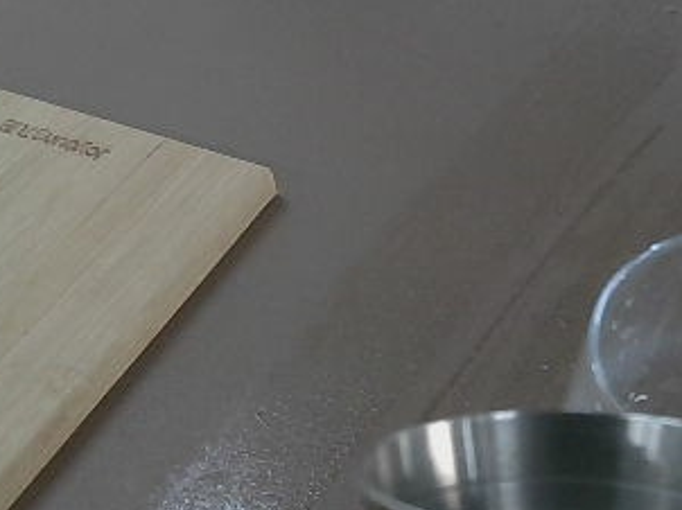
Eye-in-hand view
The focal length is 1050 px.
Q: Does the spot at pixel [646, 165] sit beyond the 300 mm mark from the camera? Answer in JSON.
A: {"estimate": true}
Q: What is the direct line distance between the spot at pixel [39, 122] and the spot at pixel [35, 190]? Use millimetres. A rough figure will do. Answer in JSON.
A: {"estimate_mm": 54}
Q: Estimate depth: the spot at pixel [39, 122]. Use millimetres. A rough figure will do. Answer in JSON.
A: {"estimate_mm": 572}
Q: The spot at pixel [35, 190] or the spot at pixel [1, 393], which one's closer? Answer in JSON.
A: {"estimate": "spot at pixel [1, 393]"}
